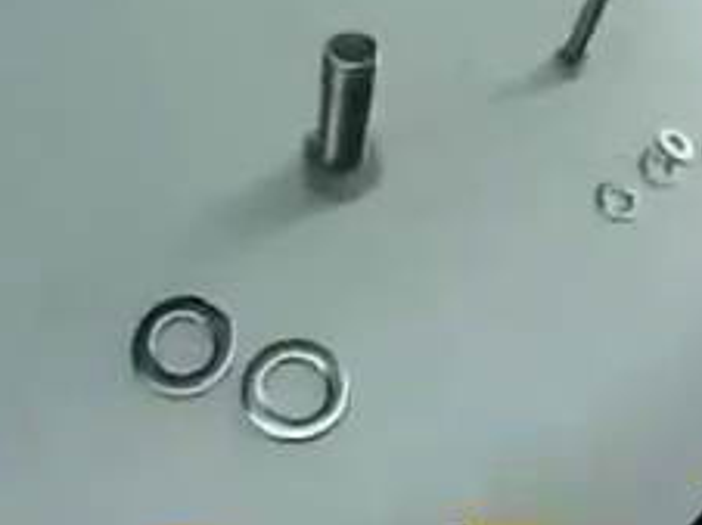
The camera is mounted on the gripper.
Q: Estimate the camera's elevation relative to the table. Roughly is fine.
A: 22 cm
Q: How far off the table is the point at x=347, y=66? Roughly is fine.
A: 7 cm
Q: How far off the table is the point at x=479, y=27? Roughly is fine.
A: 0 cm
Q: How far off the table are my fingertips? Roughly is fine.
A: 9 cm
